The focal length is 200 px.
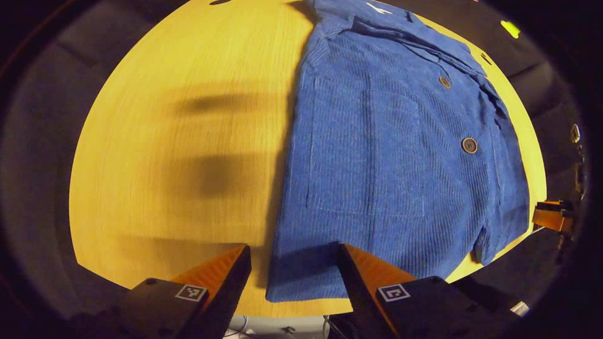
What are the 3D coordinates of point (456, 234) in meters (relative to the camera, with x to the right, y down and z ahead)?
(0.170, 0.075, 0.152)

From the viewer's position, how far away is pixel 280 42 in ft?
0.64

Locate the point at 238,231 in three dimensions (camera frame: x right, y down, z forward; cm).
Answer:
(-5.3, 5.9, 15.1)

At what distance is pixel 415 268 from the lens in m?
0.14

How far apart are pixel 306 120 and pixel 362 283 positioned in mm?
148

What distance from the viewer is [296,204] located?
0.15 metres

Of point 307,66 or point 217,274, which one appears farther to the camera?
point 307,66

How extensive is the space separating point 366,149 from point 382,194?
0.05m

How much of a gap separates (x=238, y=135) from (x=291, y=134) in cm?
4.8

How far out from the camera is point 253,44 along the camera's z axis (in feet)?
0.63

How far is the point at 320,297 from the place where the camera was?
0.14 metres

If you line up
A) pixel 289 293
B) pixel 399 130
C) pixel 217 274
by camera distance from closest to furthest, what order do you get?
pixel 217 274, pixel 289 293, pixel 399 130

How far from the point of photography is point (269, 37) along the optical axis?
197 mm

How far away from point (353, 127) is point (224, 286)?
173 mm

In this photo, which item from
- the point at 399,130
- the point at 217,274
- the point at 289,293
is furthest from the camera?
the point at 399,130

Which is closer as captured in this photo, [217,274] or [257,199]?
[217,274]

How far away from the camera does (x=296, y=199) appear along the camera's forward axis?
15.3 centimetres

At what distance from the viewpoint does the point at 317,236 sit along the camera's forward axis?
5.83 inches

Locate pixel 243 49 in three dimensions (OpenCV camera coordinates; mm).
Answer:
(-68, -167, 190)

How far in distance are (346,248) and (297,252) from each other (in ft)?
0.13

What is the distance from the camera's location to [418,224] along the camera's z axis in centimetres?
16.1

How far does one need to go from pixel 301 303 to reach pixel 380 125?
207 millimetres
